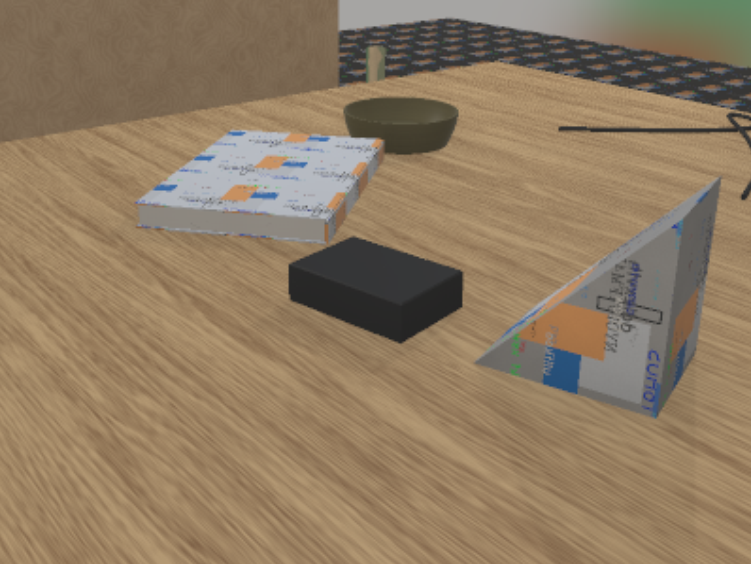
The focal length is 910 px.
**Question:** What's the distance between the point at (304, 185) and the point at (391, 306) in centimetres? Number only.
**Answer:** 18.3

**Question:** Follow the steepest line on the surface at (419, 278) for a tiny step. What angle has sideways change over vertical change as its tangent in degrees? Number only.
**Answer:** 90

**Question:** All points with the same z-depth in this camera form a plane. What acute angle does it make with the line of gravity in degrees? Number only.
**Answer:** 25

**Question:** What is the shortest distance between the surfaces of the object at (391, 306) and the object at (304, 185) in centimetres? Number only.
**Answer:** 4.0

